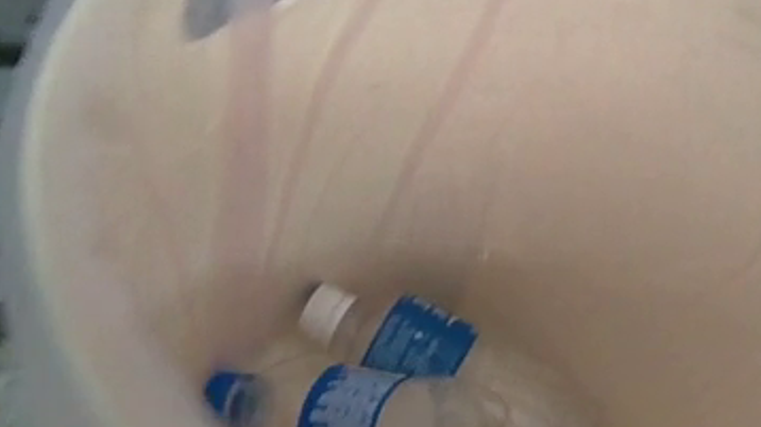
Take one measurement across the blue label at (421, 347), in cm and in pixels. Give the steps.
Actual size ~ 4.3 cm
Opposite edges: (382, 326), (459, 367)
Size in pixels = sqrt((459 - 382)**2 + (367 - 326)**2) = 87 px
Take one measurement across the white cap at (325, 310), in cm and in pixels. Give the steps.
Actual size ~ 2.8 cm
Opposite edges: (309, 337), (338, 290)
Size in pixels = sqrt((338 - 309)**2 + (337 - 290)**2) = 55 px
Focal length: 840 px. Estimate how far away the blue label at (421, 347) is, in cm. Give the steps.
Distance from the camera = focal length * actual size / size in pixels = 840 * 4.3 / 87 = 41.5 cm
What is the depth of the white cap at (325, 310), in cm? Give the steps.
Distance from the camera = focal length * actual size / size in pixels = 840 * 2.8 / 55 = 42.8 cm
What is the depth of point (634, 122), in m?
0.360
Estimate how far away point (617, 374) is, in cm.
42.3
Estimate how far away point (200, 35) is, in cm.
26.8
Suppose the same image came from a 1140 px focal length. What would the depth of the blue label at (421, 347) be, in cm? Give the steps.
Distance from the camera = focal length * actual size / size in pixels = 1140 * 4.3 / 87 = 56.3 cm
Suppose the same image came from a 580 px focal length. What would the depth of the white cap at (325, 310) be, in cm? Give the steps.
Distance from the camera = focal length * actual size / size in pixels = 580 * 2.8 / 55 = 29.5 cm
